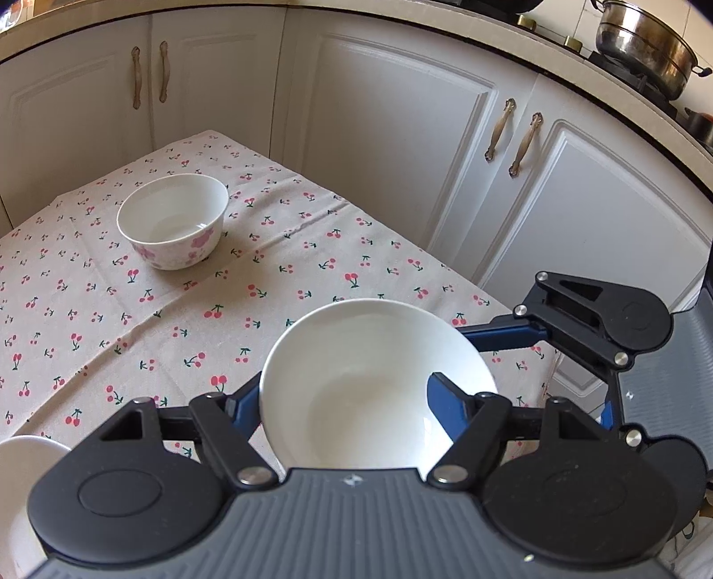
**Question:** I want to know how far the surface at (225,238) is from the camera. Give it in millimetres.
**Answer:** I'd estimate 315 mm.

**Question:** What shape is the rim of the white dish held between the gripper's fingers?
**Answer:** Its rim is round.

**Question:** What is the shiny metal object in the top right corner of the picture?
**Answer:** It is a metal cooking pot.

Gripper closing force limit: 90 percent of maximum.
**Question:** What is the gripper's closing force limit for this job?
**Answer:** The closing force limit is 90 percent of maximum.

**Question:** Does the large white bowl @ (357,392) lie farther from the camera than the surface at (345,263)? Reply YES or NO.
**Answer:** NO

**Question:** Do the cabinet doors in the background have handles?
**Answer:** Yes, they do.

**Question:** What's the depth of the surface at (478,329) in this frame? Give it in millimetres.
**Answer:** Approximately 167 mm.

